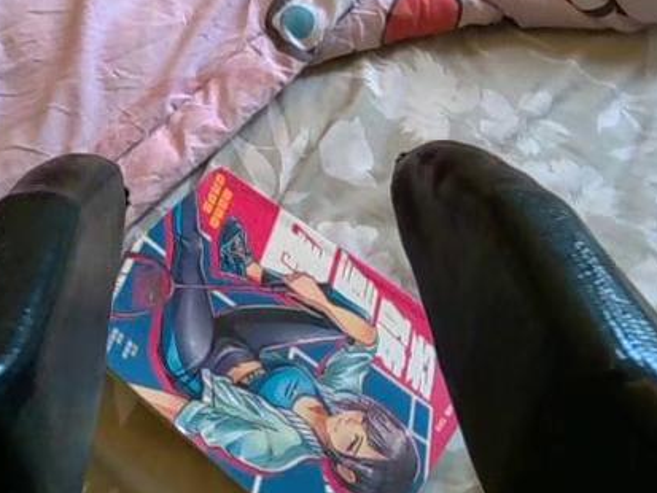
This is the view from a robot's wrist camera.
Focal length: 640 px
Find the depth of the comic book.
Approx. 346 millimeters
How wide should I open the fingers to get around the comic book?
Approx. 141 millimeters
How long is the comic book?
Approx. 200 millimeters
